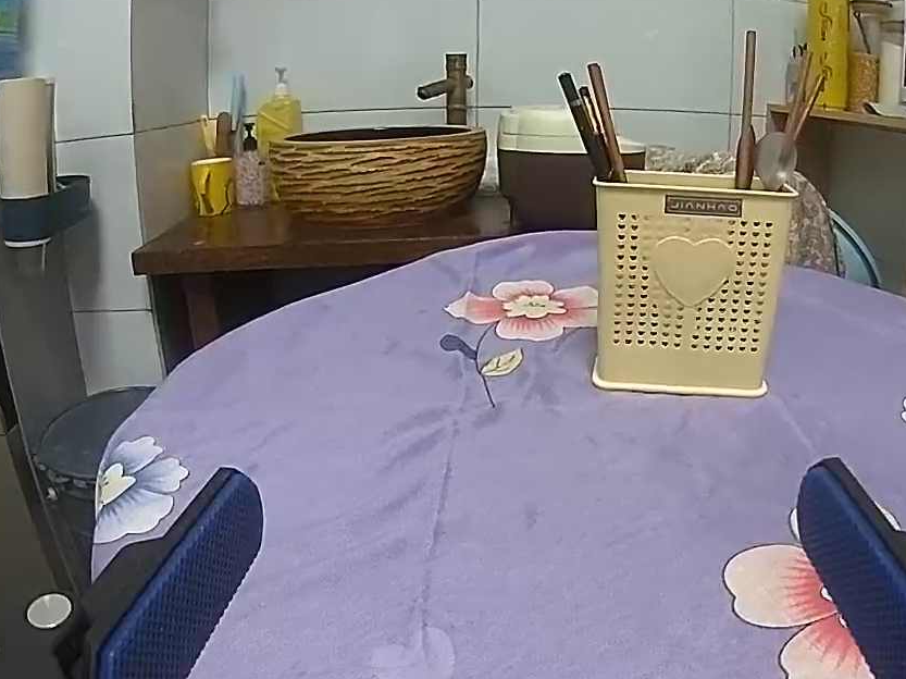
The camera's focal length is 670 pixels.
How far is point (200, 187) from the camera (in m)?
1.163
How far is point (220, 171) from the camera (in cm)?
117.8
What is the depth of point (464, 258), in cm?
76.9
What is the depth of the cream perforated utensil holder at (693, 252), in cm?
48.2
